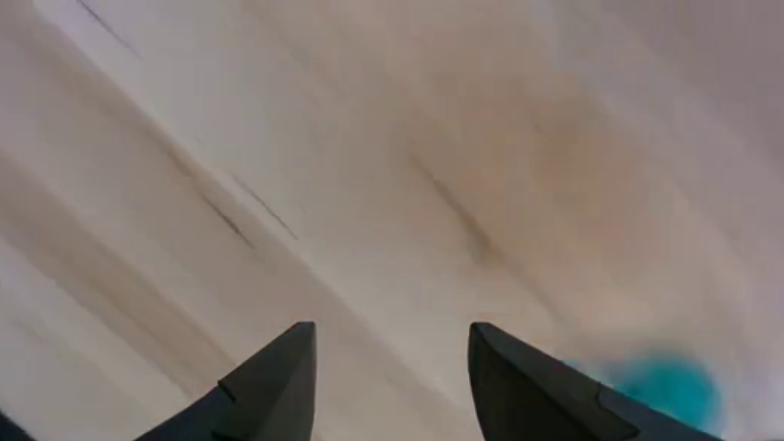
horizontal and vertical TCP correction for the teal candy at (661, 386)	7.9 centimetres right and 2.6 centimetres down
